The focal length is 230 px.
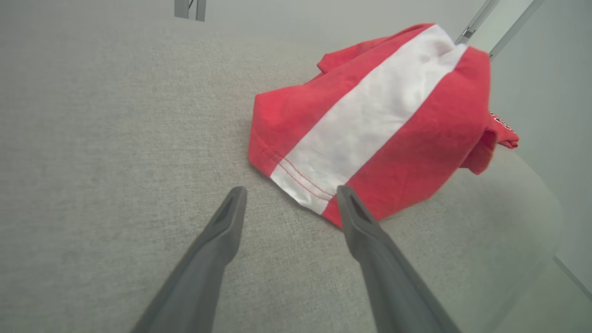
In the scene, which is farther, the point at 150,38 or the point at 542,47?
the point at 542,47

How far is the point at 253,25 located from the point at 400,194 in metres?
0.655

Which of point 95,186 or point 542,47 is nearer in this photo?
point 95,186

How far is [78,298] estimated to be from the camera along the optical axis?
0.085 m

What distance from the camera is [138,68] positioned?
17.6 cm

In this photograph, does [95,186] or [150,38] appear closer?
[95,186]

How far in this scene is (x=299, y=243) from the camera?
0.137 metres

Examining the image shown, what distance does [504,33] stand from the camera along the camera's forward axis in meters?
0.801

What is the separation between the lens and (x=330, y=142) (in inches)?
5.29

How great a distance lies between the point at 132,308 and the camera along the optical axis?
91 millimetres

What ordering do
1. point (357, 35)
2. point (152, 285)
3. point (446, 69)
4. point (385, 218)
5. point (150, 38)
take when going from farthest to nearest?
1. point (357, 35)
2. point (150, 38)
3. point (385, 218)
4. point (446, 69)
5. point (152, 285)

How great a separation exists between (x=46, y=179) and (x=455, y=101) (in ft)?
0.675

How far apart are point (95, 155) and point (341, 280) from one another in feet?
0.507

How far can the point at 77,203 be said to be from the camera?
0.103 metres

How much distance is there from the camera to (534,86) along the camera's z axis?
2.568 ft

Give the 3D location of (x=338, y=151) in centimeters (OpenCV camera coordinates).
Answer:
(2.5, -1.5, 13.4)

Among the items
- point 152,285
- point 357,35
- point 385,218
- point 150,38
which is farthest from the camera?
point 357,35

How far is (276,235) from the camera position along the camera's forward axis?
134mm

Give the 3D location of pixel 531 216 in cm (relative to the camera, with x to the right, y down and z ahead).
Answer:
(30.8, 5.2, 28.4)

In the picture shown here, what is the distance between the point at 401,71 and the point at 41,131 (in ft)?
0.649

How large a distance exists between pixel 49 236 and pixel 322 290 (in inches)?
5.16

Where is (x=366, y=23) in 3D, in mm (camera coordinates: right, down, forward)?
(228, -491, 714)

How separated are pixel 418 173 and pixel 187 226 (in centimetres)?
13.2
